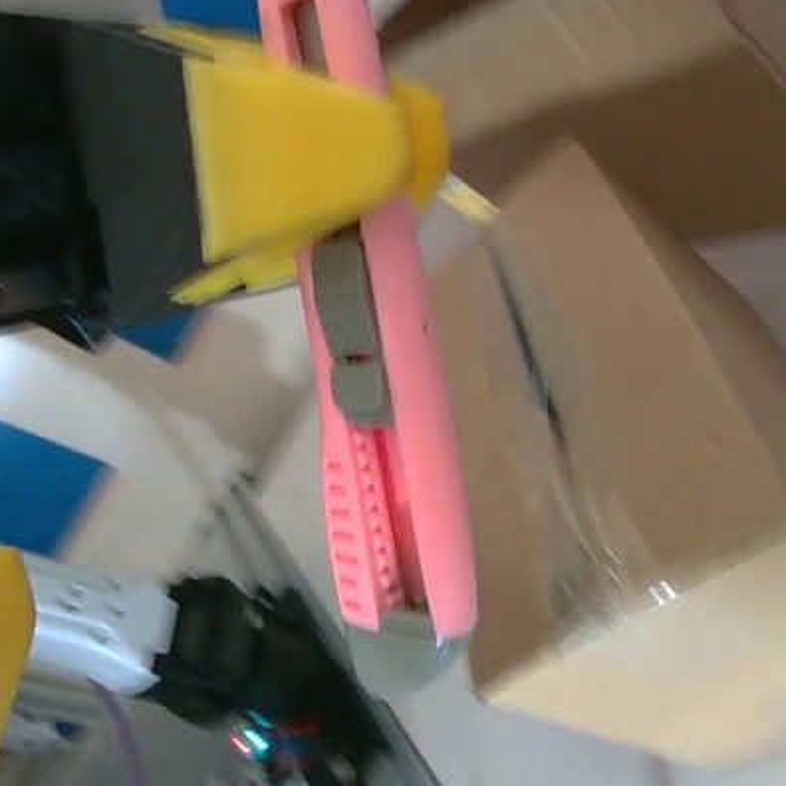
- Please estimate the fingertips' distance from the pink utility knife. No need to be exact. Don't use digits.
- seven centimetres
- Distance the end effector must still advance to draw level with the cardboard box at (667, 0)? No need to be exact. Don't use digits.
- thirty centimetres
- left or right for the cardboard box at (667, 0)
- right
